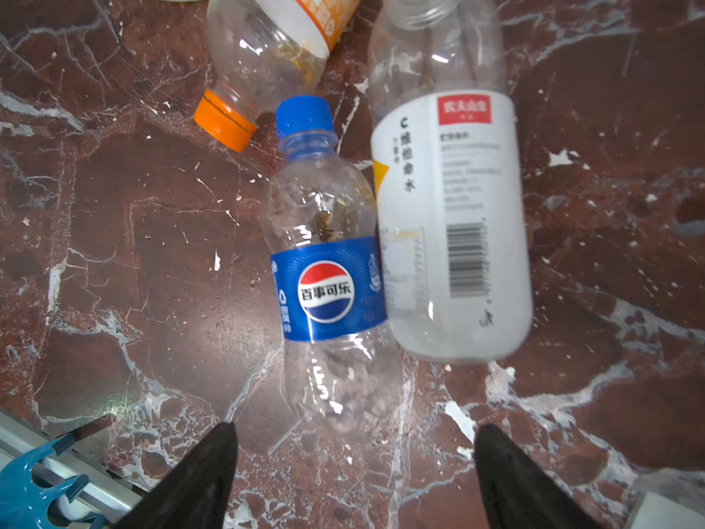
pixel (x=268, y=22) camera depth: 144 millimetres
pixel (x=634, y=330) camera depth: 170 millimetres
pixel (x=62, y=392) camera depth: 237 millimetres
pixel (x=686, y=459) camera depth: 169 millimetres
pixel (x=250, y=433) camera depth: 212 millimetres
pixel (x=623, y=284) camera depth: 170 millimetres
